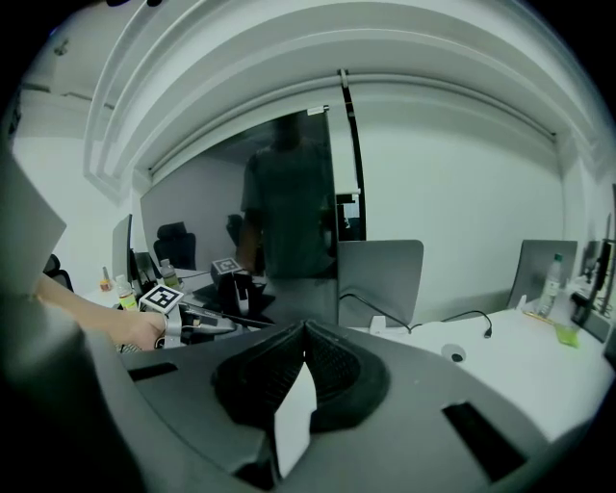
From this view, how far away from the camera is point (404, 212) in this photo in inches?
19.69

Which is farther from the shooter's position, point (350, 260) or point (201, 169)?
point (350, 260)

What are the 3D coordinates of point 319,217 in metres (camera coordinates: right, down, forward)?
(0.015, -0.042, 0.187)

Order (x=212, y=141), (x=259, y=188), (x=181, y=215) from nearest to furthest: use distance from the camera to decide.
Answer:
(x=259, y=188), (x=181, y=215), (x=212, y=141)

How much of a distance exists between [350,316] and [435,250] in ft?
1.53

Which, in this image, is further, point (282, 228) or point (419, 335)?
point (419, 335)

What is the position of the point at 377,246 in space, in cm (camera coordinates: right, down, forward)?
(15.3, -0.7, 29.9)

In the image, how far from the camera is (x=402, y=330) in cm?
32.0

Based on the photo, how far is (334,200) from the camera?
0.18 meters

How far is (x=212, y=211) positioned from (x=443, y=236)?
30.07 inches

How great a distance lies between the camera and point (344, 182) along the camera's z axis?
547 mm

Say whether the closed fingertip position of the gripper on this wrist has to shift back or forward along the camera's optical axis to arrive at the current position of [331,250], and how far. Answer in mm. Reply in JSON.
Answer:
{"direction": "forward", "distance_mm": 87}

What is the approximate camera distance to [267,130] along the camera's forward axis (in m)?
0.17

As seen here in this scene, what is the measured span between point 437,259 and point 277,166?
2.223 feet

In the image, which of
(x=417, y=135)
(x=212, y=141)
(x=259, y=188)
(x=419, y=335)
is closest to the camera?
(x=259, y=188)

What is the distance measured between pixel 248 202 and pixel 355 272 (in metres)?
0.26

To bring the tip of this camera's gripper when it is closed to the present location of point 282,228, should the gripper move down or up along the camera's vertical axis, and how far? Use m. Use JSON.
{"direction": "up", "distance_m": 0.082}

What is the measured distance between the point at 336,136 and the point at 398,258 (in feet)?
1.80

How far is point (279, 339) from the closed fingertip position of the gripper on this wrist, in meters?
0.03

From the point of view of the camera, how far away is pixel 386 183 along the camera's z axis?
0.50 metres

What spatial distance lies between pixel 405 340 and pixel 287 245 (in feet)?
1.24

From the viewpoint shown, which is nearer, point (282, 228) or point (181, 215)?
point (282, 228)

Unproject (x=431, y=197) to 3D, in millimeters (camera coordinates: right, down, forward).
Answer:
(492, -204, 457)

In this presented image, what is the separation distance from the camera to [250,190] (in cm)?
20.0

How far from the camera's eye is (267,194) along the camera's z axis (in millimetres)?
195

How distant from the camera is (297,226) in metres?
0.20

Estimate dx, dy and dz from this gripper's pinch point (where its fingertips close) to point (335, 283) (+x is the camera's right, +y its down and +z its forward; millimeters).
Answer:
(47, -3, 98)
